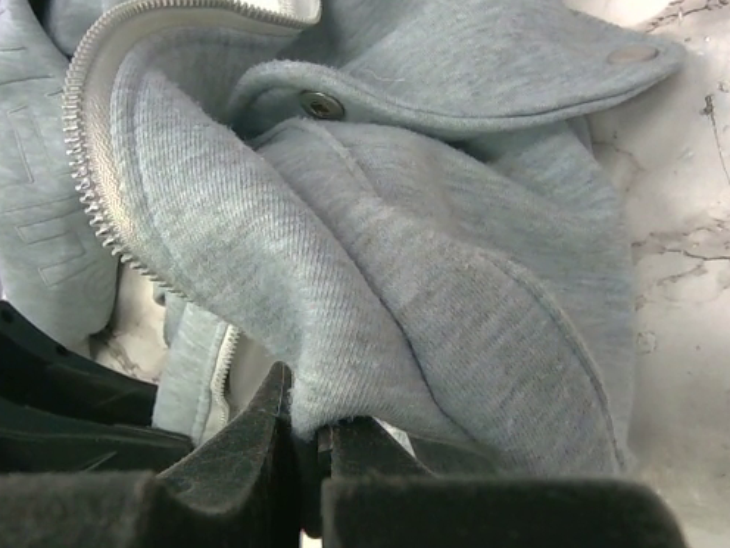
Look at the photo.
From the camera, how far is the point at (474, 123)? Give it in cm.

19.7

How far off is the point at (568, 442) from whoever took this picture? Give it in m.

0.136

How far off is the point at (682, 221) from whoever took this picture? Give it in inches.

8.3

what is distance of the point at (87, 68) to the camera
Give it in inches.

5.3

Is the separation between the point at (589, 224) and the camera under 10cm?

No

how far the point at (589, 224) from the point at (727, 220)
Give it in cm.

4.9

